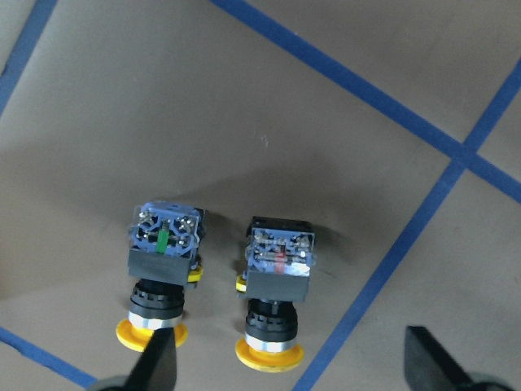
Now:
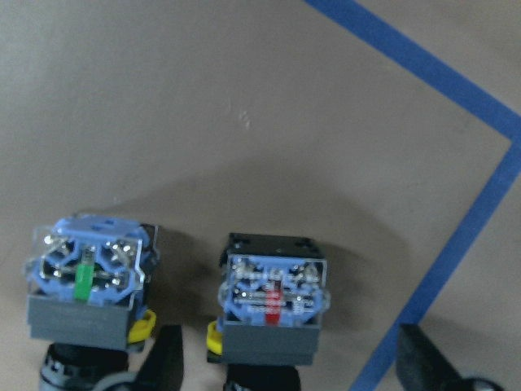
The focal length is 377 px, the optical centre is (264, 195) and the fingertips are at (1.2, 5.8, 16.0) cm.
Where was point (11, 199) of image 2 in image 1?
[112, 189]
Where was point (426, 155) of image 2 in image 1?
[389, 167]
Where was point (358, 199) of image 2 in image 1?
[341, 196]
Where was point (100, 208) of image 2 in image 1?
[168, 197]
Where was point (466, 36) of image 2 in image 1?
[418, 87]
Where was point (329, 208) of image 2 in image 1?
[320, 202]
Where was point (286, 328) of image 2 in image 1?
[287, 275]
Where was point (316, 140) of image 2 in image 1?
[312, 155]
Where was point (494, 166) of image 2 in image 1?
[438, 175]
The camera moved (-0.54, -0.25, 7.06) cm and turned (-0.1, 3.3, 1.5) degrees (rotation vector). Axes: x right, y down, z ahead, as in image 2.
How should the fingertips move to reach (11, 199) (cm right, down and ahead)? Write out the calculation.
Match in image 1: (112, 189)
Lens distortion: small
With the camera's turn undone = (112, 189) rotated by (0.1, -3.3, -1.5) degrees = (86, 193)
Shift in x = 86 − 11 = 75 px
Pixels from centre = 86 − 264 = -178 px
Depth = (focal length × move right − pixels from centre × move ahead) ÷ shift = (377 × (-0.54) − (-178) × 7.06) ÷ 75 = (-203.58 − (-1256.68)) ÷ 75 = 1053.1 ÷ 75 = 14.0 cm
Right of the camera = (x − centre x) × depth ÷ focal length = (11 − 264) × 14.0 ÷ 377 = -9.4 cm
Down from the camera = (y − centre y) × depth ÷ focal length = (199 − 195) × 14.0 ÷ 377 = 0.1 cm
From the fingertips = (right, down, depth) − fingertips = (-9.4, 0.1, 14.0) − (1.2, 5.8, 16.0) = (-10.6, -5.7, -2.0) cm
Between the fingers? no
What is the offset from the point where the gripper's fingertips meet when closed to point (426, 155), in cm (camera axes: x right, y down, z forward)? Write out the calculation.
Match in image 1: (389, 167)
Lens distortion: small
With the camera's turn undone = (389, 167) rotated by (0.1, -3.3, -1.5) degrees = (365, 164)
Shift in x = 365 − 426 = -61 px
Pixels from centre = 365 − 264 = 101 px
Depth = (focal length × move right − pixels from centre × move ahead) ÷ shift = (377 × (-0.54) − 101 × 7.06) ÷ (-61) = (-203.58 − 713.06) ÷ (-61) = -916.64 ÷ (-61) = 15.0 cm
Right of the camera = (x − centre x) × depth ÷ focal length = (426 − 264) × 15.0 ÷ 377 = 6.4 cm
Down from the camera = (y − centre y) × depth ÷ focal length = (155 − 195) × 15.0 ÷ 377 = -1.6 cm
From the fingertips = (right, down, depth) − fingertips = (6.4, -1.6, 15.0) − (1.2, 5.8, 16.0) = (5.2, -7.4, -1.0) cm
Between the fingers? no
